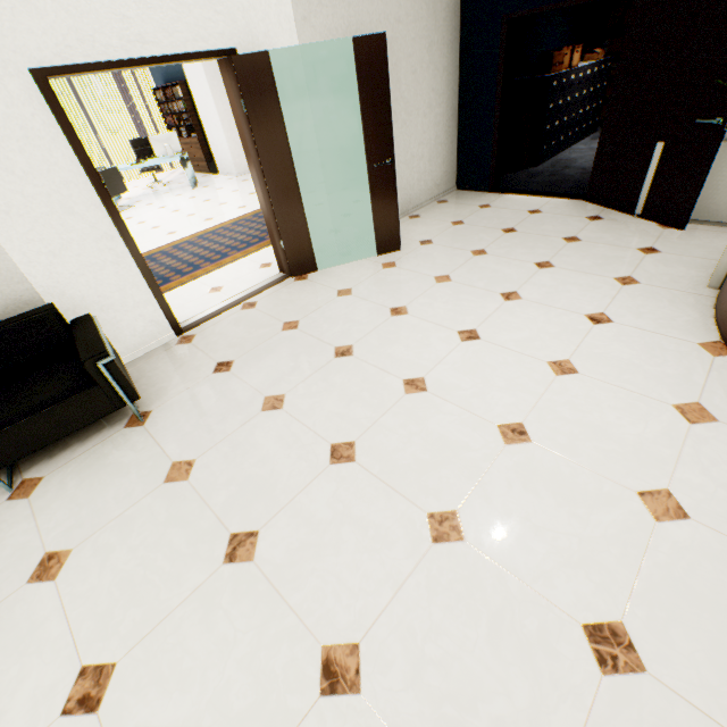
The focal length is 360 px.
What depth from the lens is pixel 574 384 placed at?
2.47 metres

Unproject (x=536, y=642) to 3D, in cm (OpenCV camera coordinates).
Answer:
(69, 111, 144)

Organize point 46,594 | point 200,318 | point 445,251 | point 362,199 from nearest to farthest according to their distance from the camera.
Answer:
point 46,594, point 200,318, point 445,251, point 362,199

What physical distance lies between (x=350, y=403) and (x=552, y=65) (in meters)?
7.18

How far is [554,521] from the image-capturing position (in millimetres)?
1789

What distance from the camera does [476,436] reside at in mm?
2242

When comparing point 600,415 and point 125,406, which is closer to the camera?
point 600,415

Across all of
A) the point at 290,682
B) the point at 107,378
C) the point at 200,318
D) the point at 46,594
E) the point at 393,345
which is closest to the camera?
the point at 290,682

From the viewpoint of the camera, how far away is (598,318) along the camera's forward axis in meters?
2.99

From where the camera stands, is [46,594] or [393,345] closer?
[46,594]

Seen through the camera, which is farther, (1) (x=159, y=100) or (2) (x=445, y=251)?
(1) (x=159, y=100)

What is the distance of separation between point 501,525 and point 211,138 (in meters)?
11.7

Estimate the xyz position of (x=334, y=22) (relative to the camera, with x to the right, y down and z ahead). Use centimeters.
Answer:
(-30, -349, 372)

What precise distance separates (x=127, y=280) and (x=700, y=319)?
4709mm

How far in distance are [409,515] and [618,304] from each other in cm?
261

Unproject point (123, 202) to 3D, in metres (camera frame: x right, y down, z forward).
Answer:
(-6.15, -4.12, 9.31)

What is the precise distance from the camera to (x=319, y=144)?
13.4ft

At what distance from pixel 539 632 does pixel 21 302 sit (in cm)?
384

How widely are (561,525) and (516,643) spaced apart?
0.58 metres

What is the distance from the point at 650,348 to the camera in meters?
2.64

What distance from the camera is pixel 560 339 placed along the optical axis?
2.86 m

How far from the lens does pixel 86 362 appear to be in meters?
2.38

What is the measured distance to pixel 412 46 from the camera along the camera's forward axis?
4.55 metres
